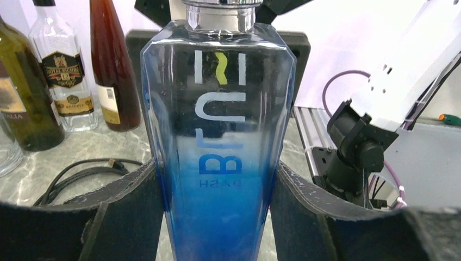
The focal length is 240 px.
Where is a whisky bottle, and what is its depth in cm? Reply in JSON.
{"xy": [51, 35], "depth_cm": 38.2}
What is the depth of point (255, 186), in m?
0.115
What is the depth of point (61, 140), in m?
0.451
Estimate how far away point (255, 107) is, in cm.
9.4
